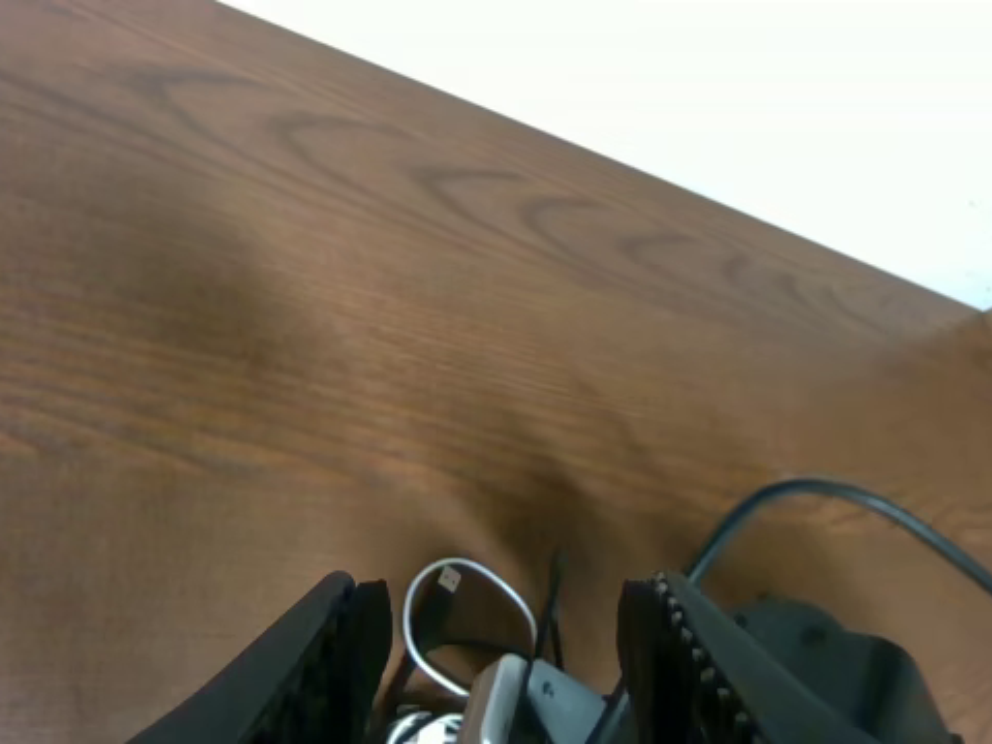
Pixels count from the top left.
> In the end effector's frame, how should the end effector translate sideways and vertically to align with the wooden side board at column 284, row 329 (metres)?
left 0.137 metres, down 0.085 metres
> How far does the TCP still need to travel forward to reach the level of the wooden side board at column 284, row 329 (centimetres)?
30.9 centimetres
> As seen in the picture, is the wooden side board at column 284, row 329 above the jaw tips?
yes
